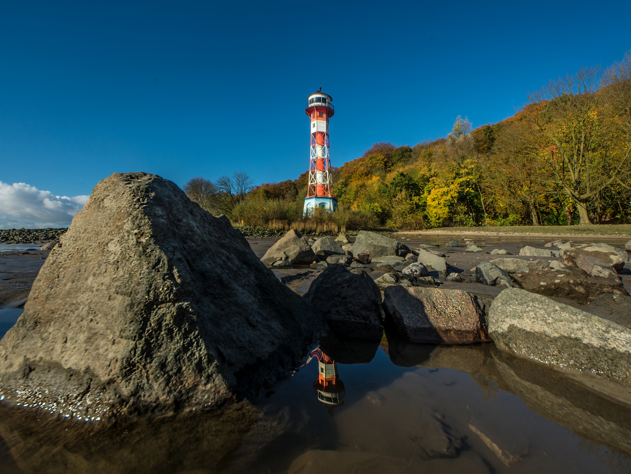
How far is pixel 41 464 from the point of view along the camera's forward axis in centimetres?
157

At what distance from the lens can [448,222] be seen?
3286cm

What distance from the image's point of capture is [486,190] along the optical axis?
2974 cm

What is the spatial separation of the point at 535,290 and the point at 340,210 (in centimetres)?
2592

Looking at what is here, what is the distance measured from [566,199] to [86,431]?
1204 inches

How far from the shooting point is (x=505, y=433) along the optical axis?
1717 millimetres

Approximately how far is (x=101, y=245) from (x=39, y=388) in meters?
0.93

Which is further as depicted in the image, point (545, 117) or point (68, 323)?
point (545, 117)

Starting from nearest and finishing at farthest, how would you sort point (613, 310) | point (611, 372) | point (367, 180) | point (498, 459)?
point (498, 459) < point (611, 372) < point (613, 310) < point (367, 180)

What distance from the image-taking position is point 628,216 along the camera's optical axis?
2221 centimetres

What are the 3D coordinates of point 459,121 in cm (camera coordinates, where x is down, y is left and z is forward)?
(-1668, -2093, 4414)

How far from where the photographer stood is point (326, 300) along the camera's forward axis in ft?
12.7

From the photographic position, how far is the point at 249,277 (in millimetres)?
2996

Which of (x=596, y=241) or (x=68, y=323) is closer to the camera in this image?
(x=68, y=323)

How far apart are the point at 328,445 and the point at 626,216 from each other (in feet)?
105

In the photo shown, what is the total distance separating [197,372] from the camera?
2.02m

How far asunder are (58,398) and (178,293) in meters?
0.88

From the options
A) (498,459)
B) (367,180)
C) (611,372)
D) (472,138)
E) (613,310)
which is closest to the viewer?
(498,459)

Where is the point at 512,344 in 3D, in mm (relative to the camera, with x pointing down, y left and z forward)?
(1004, -1858, 2815)

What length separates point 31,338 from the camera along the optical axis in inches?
90.0

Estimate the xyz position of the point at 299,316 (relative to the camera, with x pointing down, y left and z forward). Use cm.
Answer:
(81, 14, 326)

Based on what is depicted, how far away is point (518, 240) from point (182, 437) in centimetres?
2113
